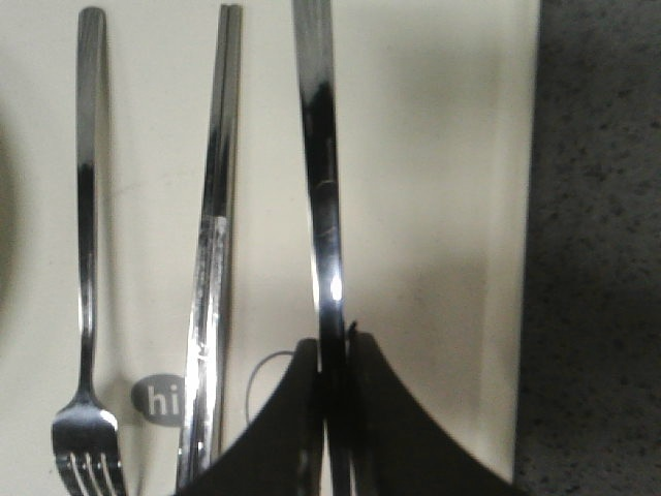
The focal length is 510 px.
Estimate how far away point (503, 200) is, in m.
0.167
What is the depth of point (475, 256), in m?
0.169
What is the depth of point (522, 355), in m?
0.168
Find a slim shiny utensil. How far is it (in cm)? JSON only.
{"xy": [210, 310], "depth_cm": 17.9}
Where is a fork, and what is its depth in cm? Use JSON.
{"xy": [86, 448], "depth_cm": 17.2}
